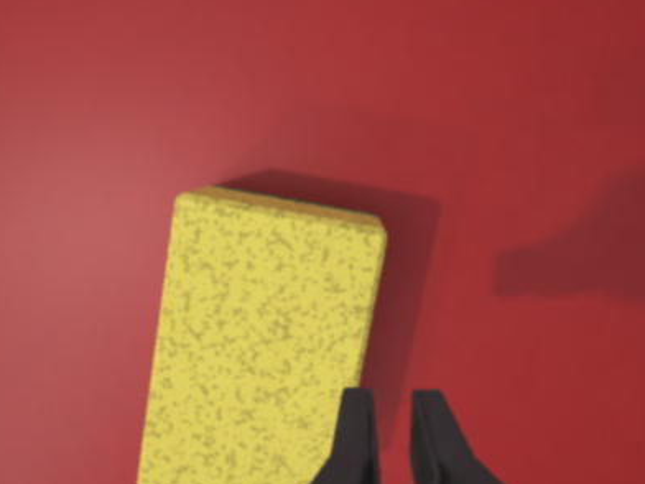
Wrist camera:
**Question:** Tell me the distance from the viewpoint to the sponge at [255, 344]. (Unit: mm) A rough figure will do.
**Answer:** Maybe 173 millimeters.

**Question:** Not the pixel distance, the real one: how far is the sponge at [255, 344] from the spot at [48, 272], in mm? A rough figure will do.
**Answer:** That's roughly 103 millimeters.

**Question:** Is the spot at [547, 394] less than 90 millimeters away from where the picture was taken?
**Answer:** no

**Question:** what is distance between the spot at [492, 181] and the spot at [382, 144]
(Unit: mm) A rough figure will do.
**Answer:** 48 millimeters

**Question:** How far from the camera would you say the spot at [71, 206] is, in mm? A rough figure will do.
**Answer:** Looks like 208 millimeters.

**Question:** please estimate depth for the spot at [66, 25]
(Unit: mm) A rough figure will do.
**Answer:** I'd estimate 194 millimeters.

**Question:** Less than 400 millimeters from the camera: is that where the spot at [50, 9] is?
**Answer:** yes

